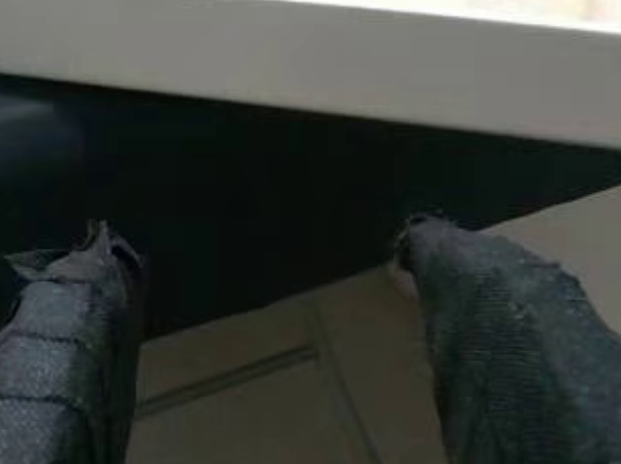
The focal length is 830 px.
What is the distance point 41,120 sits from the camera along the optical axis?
0.799 feet

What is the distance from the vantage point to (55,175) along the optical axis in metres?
0.246

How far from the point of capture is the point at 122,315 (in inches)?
3.39

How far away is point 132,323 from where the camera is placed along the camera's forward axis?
92mm

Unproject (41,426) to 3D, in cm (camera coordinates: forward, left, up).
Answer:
(6.5, 2.1, -1.6)

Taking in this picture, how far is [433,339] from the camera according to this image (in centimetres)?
9.7

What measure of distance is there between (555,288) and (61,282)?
0.049 meters

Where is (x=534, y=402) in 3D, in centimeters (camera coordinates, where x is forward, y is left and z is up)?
(7.3, -1.9, -1.4)

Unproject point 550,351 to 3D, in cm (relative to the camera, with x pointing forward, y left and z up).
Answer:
(7.3, -2.0, -1.0)

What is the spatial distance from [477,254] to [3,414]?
0.168 feet

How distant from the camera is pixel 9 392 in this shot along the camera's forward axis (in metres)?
0.067

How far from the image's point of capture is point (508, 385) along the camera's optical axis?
0.077 meters

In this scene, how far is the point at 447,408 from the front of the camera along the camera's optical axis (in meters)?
0.092

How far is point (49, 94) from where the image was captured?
0.250m
